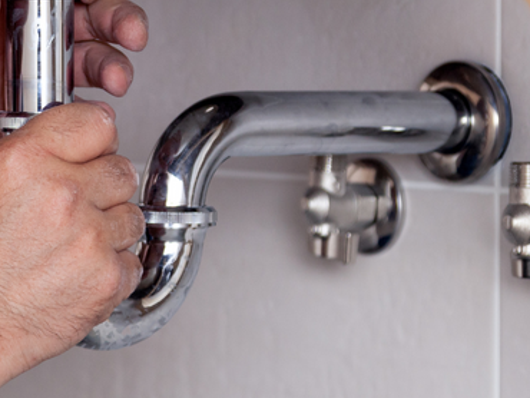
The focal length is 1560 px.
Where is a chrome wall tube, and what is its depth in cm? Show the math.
Position in the image: (292, 130)
Opposite edges: (82, 345), (490, 75)
Apparent span = sqrt((490 - 82)**2 + (345 - 75)**2) = 489 px
Real span ~ 25.0 cm
Distance from the camera = focal length * real span / apparent span = 1560 * 25.0 / 489 = 79.8 cm
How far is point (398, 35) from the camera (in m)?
0.92
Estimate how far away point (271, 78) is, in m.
0.97
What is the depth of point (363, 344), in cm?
94.4
